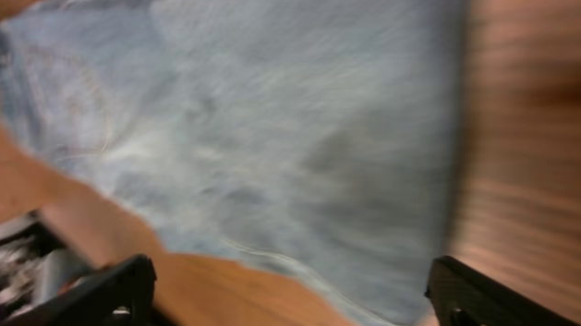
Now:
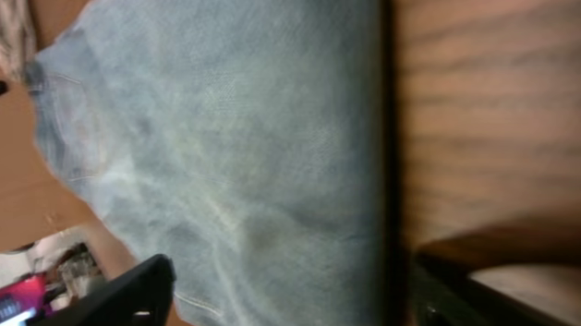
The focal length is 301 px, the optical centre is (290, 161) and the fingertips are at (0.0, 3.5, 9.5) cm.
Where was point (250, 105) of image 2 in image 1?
[359, 94]
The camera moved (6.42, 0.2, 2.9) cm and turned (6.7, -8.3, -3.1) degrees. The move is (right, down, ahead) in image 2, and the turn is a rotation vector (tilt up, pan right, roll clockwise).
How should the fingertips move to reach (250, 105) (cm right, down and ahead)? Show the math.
Match in image 1: (359, 94)
Lens distortion: small
With the camera's turn undone = (359, 94) rotated by (-6.7, 8.3, 3.1) degrees = (408, 133)
Shift in x = 408 - 250 = 158 px
Pixels from centre = 408 - 290 = 118 px
Depth = (focal length * move right - pixels from centre * move ahead) / shift = (301 * 6.42 - 118 * 2.9) / 158 = (1932.42 - 342.2) / 158 = 1590.22 / 158 = 10.1 cm
Right of the camera = (x - centre x) * depth / focal length = (250 - 290) * 10.1 / 301 = -1.3 cm
Down from the camera = (y - centre y) * depth / focal length = (105 - 161) * 10.1 / 301 = -1.9 cm
From the fingertips = (right, down, depth) - fingertips = (-1.3, -1.9, 10.1) - (0.0, 3.5, 9.5) = (-1.3, -5.4, 0.6) cm
Is that point where the fingertips would close? no
